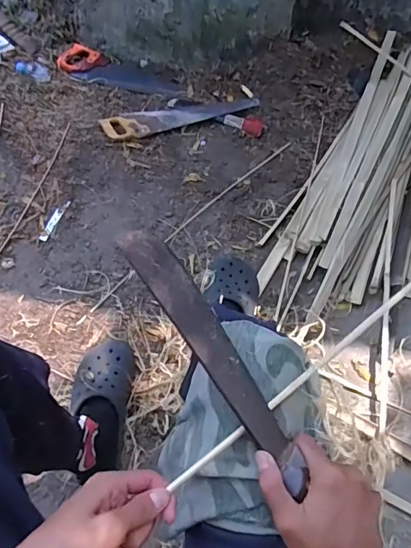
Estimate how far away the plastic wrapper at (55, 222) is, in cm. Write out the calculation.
Endpoints: (67, 201), (41, 241)
Physical size ≈ 13.1 cm
Apparent size = √((67 - 41)² + (241 - 201)²) = 48 px
Focal length ≈ 470 px
Depth = focal length × physical size / apparent size = 470 × 13.1 / 48 = 128.3 cm
